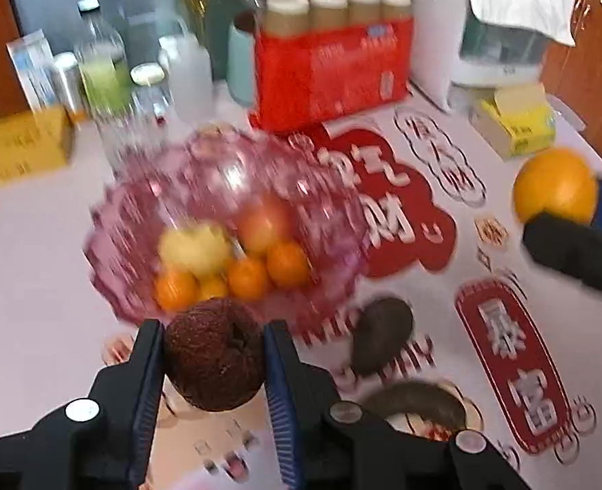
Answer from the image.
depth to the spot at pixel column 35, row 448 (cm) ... 6
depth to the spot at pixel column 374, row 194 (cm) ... 54
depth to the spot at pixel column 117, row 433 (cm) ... 7
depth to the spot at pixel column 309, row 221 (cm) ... 46
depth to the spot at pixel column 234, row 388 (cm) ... 11
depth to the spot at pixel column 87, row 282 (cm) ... 41
